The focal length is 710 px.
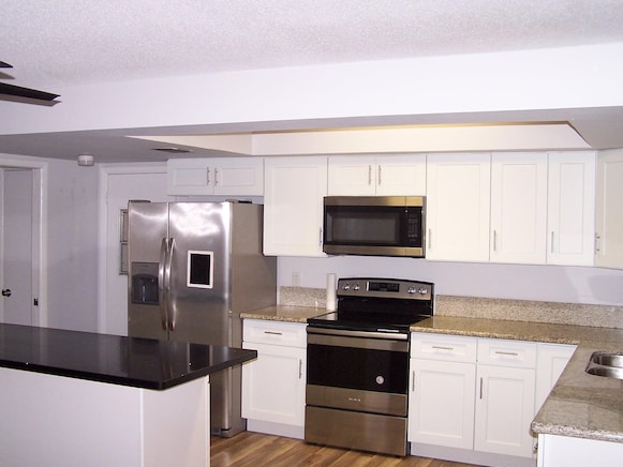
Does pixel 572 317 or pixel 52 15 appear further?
pixel 572 317

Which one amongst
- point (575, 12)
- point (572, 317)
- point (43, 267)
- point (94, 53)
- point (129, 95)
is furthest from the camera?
point (43, 267)

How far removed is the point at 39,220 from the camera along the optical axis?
563 centimetres

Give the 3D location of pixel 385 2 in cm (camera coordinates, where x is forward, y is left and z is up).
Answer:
(220, -23, 71)

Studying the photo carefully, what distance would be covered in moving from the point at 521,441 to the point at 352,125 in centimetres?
227

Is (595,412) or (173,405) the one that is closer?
(595,412)

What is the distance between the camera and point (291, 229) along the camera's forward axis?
5.11 metres

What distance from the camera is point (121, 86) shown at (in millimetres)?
3659

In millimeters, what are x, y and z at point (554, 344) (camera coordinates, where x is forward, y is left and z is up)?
(4190, -1438, -656)

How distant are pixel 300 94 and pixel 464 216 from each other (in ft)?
5.90

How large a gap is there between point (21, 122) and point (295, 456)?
2644mm

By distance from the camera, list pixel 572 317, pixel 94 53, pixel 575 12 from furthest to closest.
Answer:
pixel 572 317 → pixel 94 53 → pixel 575 12

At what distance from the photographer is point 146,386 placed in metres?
2.88

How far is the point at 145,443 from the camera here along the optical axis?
119 inches

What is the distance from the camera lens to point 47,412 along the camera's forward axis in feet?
10.7

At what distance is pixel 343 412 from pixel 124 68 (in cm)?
265

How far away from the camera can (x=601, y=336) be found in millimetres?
4211

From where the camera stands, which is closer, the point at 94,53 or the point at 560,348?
the point at 94,53

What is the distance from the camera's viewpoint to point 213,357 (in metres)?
3.31

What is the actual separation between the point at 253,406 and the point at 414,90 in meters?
2.86

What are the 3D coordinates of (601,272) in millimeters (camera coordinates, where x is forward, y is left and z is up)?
(4575, -1864, -252)

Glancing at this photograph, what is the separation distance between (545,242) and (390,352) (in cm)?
119

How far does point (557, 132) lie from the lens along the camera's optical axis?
166 inches
